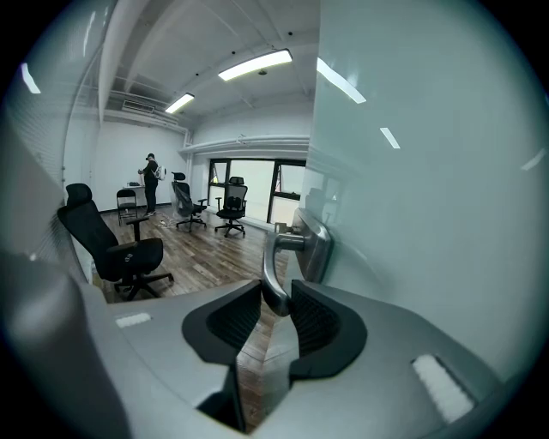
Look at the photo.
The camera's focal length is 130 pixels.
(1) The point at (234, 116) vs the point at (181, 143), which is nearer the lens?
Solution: The point at (234, 116).
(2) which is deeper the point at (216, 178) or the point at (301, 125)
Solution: The point at (216, 178).
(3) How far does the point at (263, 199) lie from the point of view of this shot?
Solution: 3.29 meters.
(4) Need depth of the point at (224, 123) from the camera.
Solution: 3.02 meters.
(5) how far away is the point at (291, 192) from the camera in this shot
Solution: 2.99 meters.
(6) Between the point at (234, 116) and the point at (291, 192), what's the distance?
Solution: 2.56 meters.
